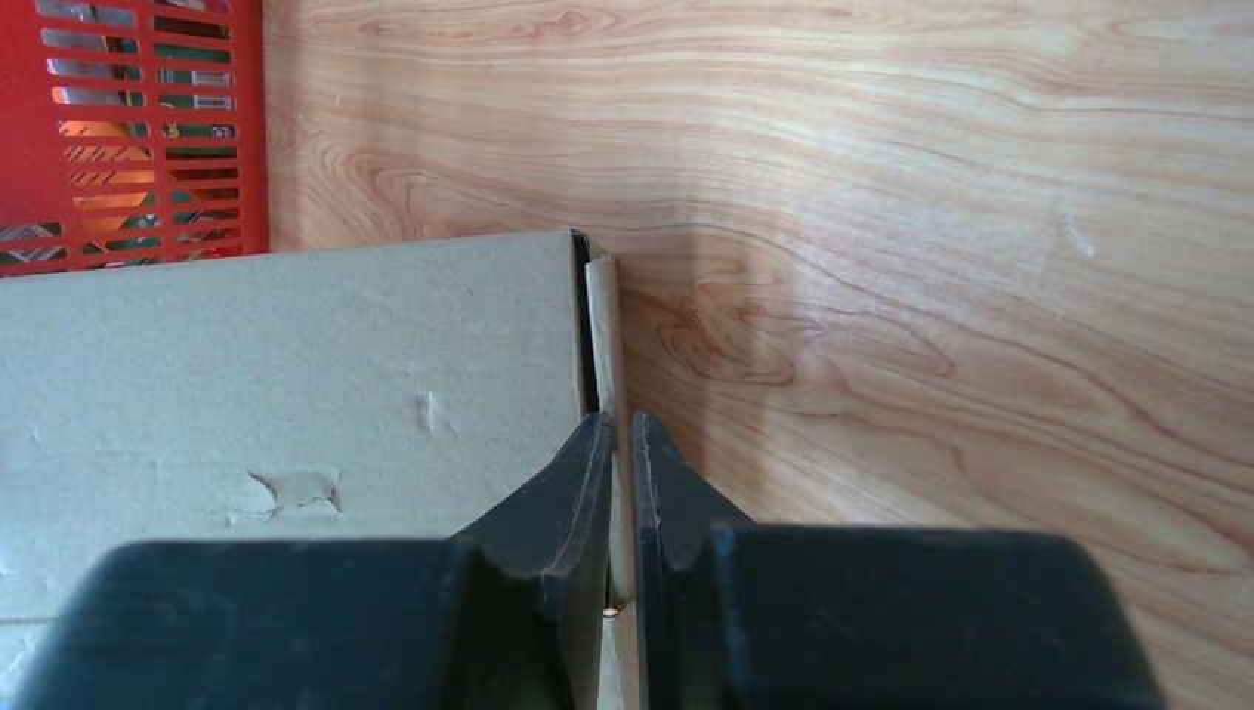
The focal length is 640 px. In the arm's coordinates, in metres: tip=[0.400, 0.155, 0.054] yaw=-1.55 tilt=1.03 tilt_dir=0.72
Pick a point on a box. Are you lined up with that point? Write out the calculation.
Box: at (311, 395)
Where the gripper would land, going straight down: (707, 399)
Gap right in the image ≈ -0.051 m
Gap up in the image ≈ 0.007 m
Image right, in the arm's axes = (cos(yaw), sin(yaw)) = (cos(-1.55), sin(-1.55)) = (0.021, -1.000)
Image up, in the arm's axes = (-sin(yaw), cos(yaw)) = (1.000, 0.021)
Move = gap right × image right + gap up × image up = -0.051 × (0.021, -1.000) + 0.007 × (1.000, 0.021) = (0.006, 0.051) m
New position = tip + move = (0.400, 0.155) + (0.006, 0.051) = (0.406, 0.206) m
Length of the move = √(0.006² + 0.051²) = 0.051 m
Lined up (within 0.02 m)? 0.051 ≥ 0.02, so no
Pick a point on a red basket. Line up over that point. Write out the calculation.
Red basket: at (132, 159)
Where the gripper would land, going straight down: (707, 399)
Gap right in the image ≈ -0.394 m
Gap up in the image ≈ 0.100 m
Image right, in the arm's axes = (cos(yaw), sin(yaw)) = (cos(-1.55), sin(-1.55)) = (0.021, -1.000)
Image up, in the arm's axes = (-sin(yaw), cos(yaw)) = (1.000, 0.021)
Move = gap right × image right + gap up × image up = -0.394 × (0.021, -1.000) + 0.100 × (1.000, 0.021) = (0.092, 0.396) m
New position = tip + move = (0.400, 0.155) + (0.092, 0.396) = (0.492, 0.551) m
Length of the move = √(0.092² + 0.396²) = 0.407 m
Lined up to begin with (within 0.02 m)? 0.407 ≥ 0.02, so no
